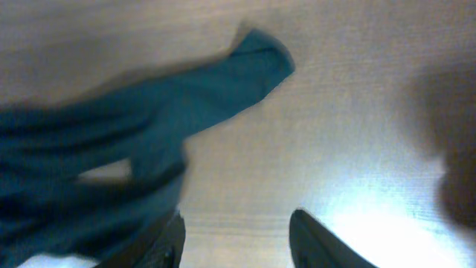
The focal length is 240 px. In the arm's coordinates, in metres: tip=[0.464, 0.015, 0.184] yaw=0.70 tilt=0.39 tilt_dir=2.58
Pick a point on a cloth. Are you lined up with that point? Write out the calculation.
Cloth: pixel (65, 218)
Going straight down, the gripper lands at: (256, 153)
Offset right in the image ≈ -0.255 m
Offset up in the image ≈ -0.093 m
Image right, in the arm's axes = (cos(yaw), sin(yaw)) = (cos(0.70), sin(0.70)) = (0.765, 0.644)
Image up, in the arm's axes = (-sin(yaw), cos(yaw)) = (-0.644, 0.765)
Move = offset right * image right + offset up * image up = -0.255 * (0.765, 0.644) + (-0.093) * (-0.644, 0.765) = (-0.135, -0.235) m
Target = tip + move = (0.464, 0.015) + (-0.135, -0.235) = (0.329, -0.220) m
Distance to move = sqrt((-0.135)^2 + (-0.235)^2) = 0.271 m
Lined up (within 0.02 m)? 0.271 >= 0.02, so no
